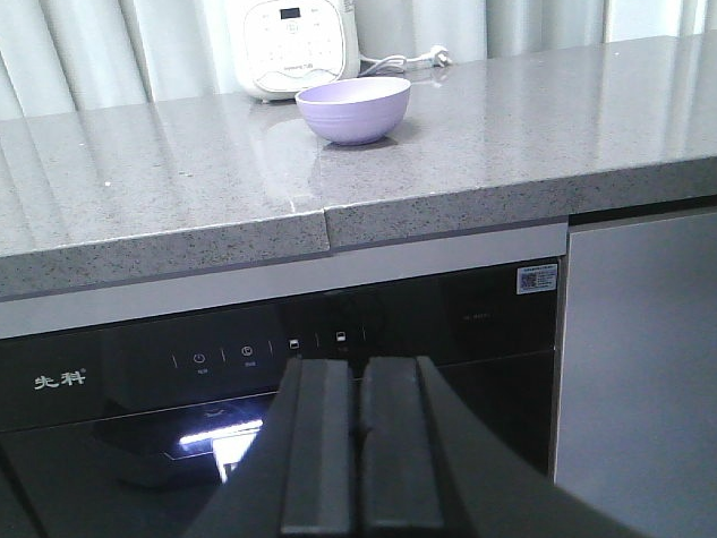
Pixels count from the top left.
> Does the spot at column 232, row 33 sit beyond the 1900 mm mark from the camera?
no
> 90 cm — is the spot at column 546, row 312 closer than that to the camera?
yes
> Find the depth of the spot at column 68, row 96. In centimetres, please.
around 103.3 cm
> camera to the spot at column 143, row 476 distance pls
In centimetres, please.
around 60.4 cm
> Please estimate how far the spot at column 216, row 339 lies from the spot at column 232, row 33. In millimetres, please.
around 533 mm
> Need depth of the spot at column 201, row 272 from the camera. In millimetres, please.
around 501 mm
